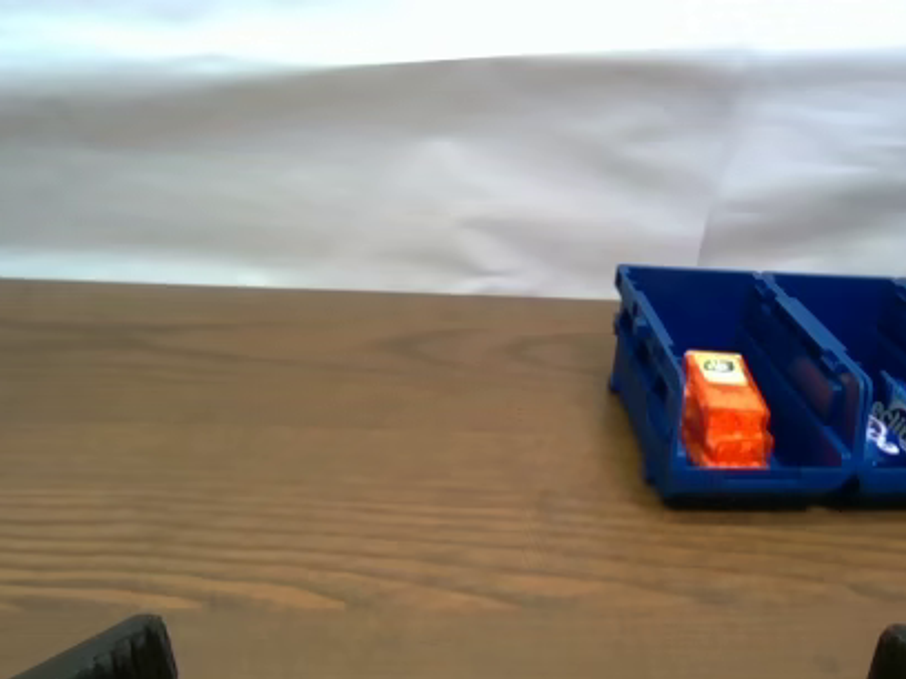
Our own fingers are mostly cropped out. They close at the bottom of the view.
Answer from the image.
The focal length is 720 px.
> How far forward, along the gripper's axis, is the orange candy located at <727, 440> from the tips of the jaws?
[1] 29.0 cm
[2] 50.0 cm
[1]
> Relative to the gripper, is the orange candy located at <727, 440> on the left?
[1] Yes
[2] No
[2]
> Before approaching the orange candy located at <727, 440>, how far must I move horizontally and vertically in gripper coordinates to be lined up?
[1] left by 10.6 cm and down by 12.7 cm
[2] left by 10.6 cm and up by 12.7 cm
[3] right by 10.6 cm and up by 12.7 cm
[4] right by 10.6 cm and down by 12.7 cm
[4]
